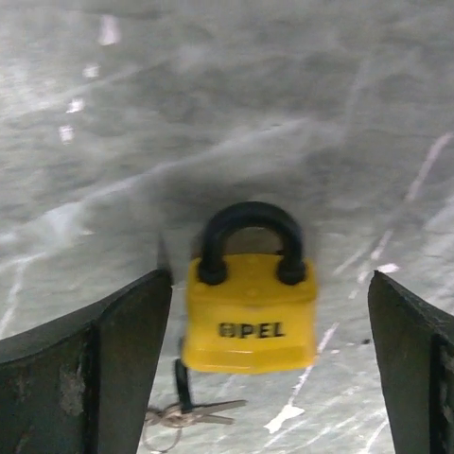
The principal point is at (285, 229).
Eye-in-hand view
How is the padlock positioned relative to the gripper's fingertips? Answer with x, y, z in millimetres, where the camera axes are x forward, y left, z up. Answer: (-11, 5, -3)
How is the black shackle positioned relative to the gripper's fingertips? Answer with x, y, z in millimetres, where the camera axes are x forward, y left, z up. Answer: (-14, 7, 22)
